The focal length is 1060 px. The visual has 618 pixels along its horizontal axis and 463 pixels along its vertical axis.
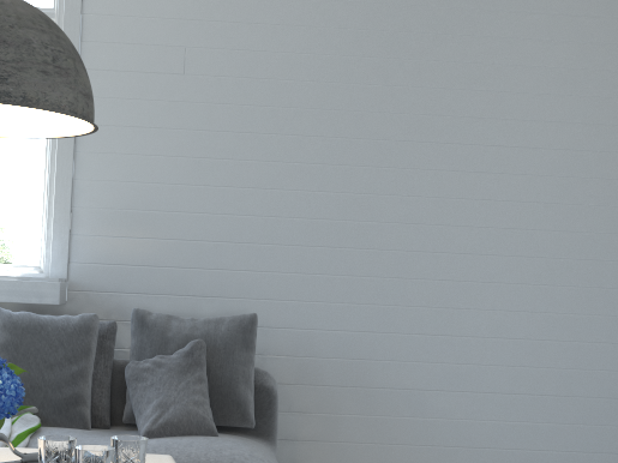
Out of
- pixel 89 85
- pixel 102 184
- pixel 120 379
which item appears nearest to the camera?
pixel 89 85

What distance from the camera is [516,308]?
5.83 metres

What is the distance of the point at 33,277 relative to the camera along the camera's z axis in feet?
17.3

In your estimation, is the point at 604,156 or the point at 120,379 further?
the point at 604,156

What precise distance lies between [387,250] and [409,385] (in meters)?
0.74

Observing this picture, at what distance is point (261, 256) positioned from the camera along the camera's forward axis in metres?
5.68

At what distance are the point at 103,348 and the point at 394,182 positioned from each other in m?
1.80

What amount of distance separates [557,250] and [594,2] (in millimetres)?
1368

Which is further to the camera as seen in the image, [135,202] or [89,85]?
[135,202]

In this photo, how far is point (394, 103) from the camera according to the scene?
5805 mm

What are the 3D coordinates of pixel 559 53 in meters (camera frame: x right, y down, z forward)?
(1.36, -0.97, 5.93)

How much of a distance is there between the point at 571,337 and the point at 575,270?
36 cm

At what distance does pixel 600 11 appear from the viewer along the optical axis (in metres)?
5.96

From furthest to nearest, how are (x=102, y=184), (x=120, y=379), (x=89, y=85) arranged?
1. (x=102, y=184)
2. (x=120, y=379)
3. (x=89, y=85)

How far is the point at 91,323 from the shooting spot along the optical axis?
16.5 ft

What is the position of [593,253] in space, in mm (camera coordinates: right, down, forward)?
(1536, 122, 5892)

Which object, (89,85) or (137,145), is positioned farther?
(137,145)

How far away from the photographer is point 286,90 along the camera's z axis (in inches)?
226

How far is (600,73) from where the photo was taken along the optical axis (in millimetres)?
5944

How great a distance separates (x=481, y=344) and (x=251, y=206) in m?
1.45

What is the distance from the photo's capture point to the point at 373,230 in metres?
5.76

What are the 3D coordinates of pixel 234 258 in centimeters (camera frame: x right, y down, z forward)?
(-40, 14, 567)

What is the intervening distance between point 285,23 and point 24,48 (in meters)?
3.60
